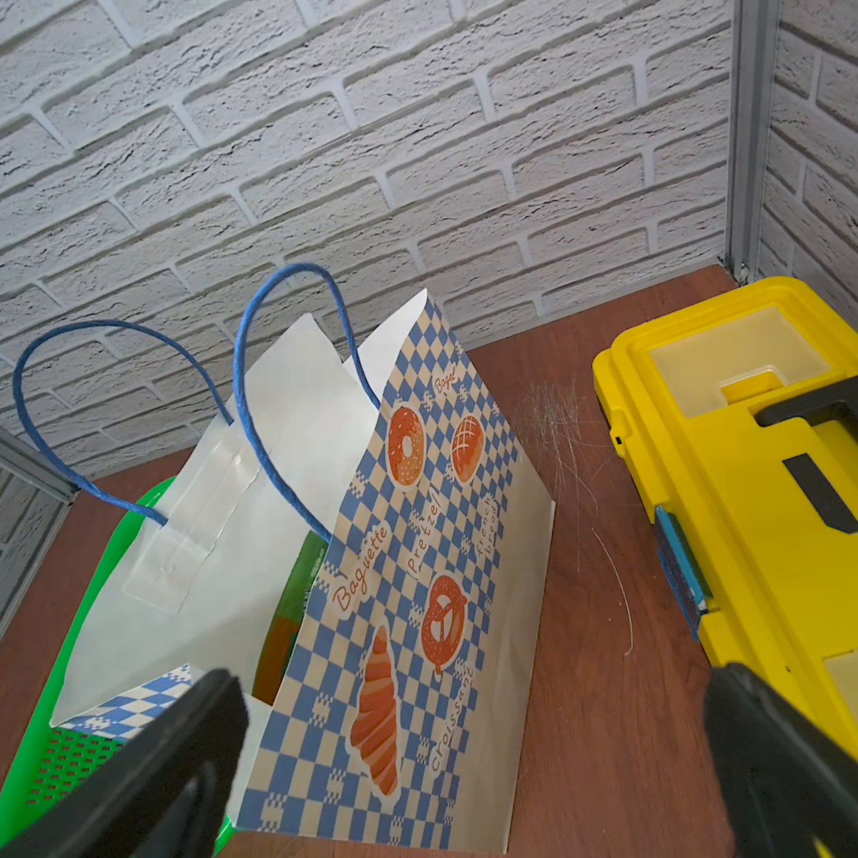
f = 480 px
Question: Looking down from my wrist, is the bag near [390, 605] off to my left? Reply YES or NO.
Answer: YES.

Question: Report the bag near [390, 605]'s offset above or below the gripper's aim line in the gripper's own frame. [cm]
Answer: Down 11.5 cm.

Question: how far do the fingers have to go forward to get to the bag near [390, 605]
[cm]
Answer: 13.3 cm.

